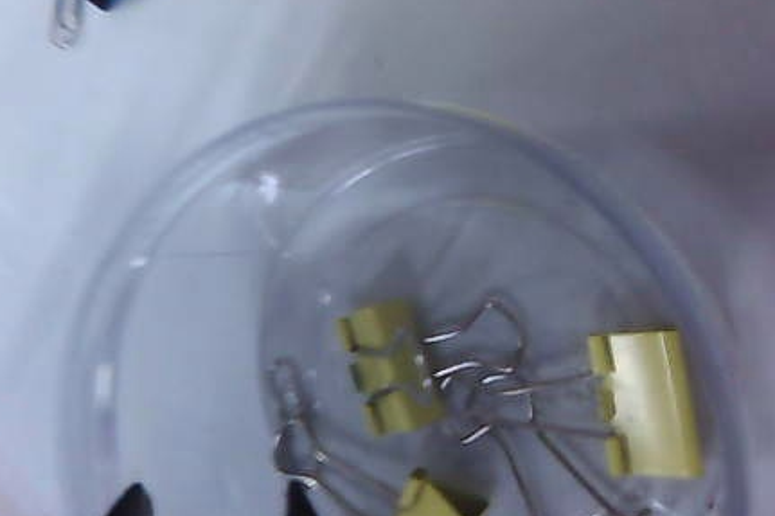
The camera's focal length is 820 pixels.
Input: Which direction, left or right, aligns the end effector with the yellow clip near <641, 367>? Reply in plain English.
Output: Right, judging by the image.
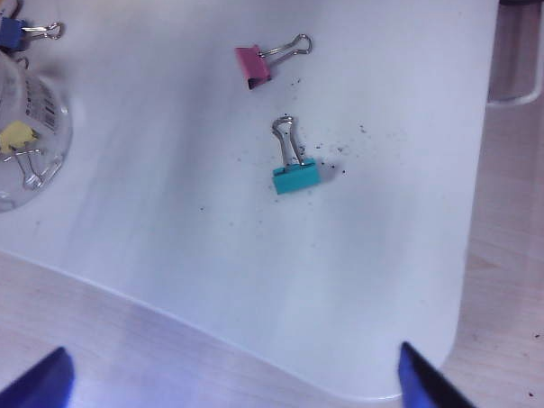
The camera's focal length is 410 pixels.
Input: Which direction, left or right, aligns the end effector with the yellow clip near <19, 133>? Reply in plain English.
Output: Left, judging by the image.
